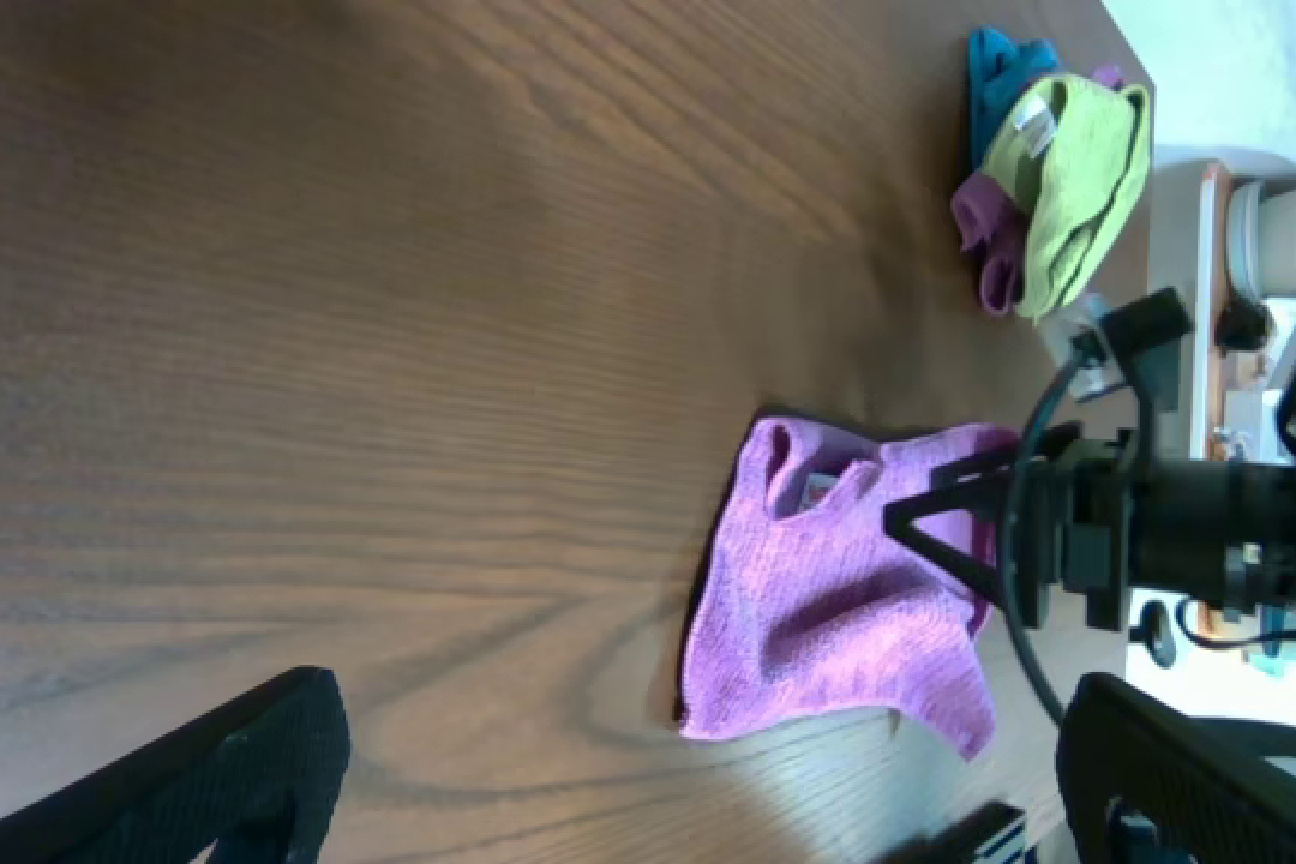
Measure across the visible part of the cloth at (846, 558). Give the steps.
Physical size ~ 15.4 cm
Endpoints: (836, 710), (855, 434)
Size in pixels = sqrt((855 - 836)**2 + (710 - 434)**2) = 277 px
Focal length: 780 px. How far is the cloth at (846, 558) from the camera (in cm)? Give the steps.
Depth = focal length * physical size / size in pixels = 780 * 15.4 / 277 = 43.4 cm
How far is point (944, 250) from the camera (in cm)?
53.2
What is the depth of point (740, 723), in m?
0.381
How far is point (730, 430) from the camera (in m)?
0.374
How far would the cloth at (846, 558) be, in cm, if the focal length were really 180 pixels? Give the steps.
Depth = focal length * physical size / size in pixels = 180 * 15.4 / 277 = 10.0 cm
